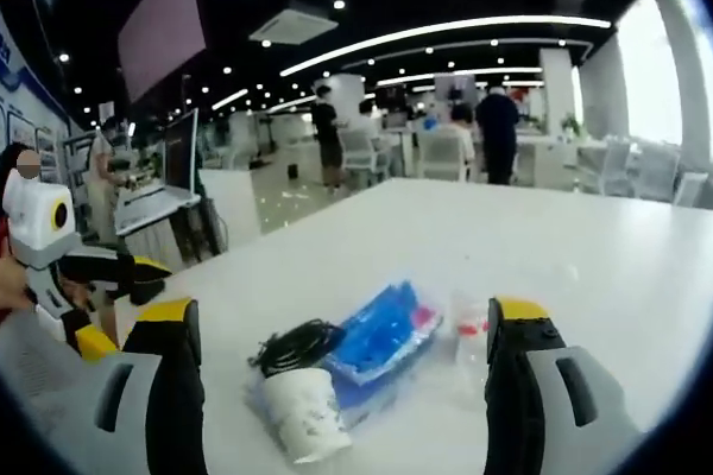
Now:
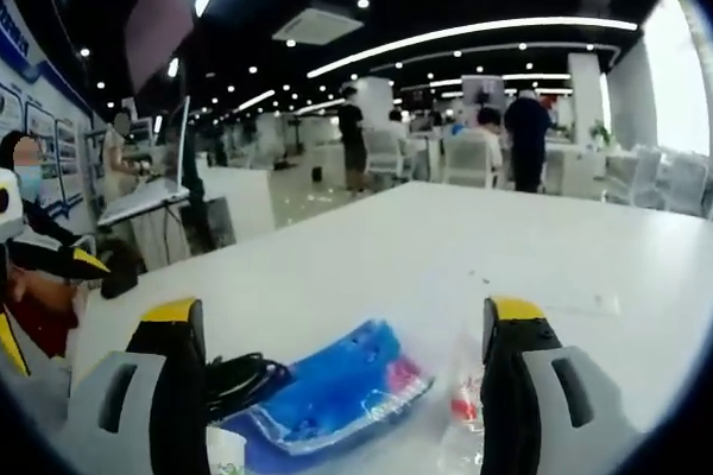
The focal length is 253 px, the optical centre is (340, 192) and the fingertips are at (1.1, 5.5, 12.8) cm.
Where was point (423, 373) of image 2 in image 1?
[435, 314]
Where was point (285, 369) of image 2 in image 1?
[337, 329]
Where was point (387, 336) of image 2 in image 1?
[408, 292]
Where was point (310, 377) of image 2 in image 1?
[359, 329]
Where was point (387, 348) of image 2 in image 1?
[408, 301]
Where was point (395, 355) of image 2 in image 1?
[414, 305]
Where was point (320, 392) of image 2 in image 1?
[368, 338]
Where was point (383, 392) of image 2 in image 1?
[410, 331]
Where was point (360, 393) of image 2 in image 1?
[395, 334]
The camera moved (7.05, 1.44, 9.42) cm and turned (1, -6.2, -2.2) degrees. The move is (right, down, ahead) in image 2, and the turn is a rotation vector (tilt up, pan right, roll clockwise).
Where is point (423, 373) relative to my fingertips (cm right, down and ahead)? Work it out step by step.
Same point in image 1: (435, 314)
Lens distortion: too large to triangulate
Estimated depth ≈ 16.2 cm
Right of the camera ≈ 7.0 cm
Down from the camera ≈ 15.1 cm
Offset = (right, down, depth) - fingertips = (7.0, 15.1, 16.2) - (1.1, 5.5, 12.8) = (5.9, 9.6, 3.4) cm
If I closed now, would that point be between the fingertips? no
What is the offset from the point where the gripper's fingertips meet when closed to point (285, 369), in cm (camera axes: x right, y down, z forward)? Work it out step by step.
Same point in image 1: (337, 329)
Lens distortion: too large to triangulate
Estimated depth ≈ 18.5 cm
Right of the camera ≈ -4.9 cm
Down from the camera ≈ 16.2 cm
Offset = (right, down, depth) - fingertips = (-4.9, 16.2, 18.5) - (1.1, 5.5, 12.8) = (-6.0, 10.7, 5.7) cm
If I closed now, would that point be between the fingertips? no
